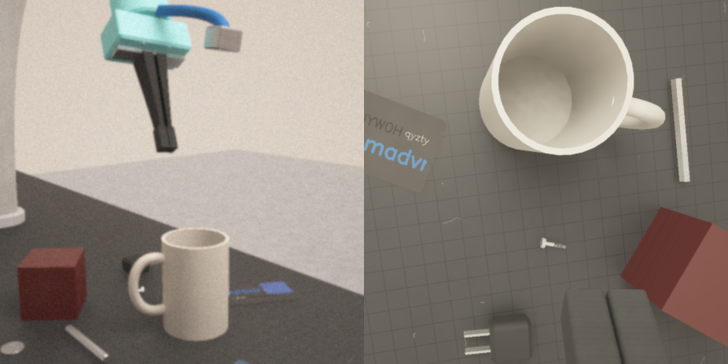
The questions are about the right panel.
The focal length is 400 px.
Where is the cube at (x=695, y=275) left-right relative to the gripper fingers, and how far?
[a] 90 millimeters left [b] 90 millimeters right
b
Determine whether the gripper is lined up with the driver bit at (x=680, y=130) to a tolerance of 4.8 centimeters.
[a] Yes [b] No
b
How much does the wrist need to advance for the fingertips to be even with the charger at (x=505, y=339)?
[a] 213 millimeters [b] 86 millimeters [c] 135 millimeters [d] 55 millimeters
b
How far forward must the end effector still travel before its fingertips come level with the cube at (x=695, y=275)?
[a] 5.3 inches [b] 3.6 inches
b
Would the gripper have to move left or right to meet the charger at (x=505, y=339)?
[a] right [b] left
b
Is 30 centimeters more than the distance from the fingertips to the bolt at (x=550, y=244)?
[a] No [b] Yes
b
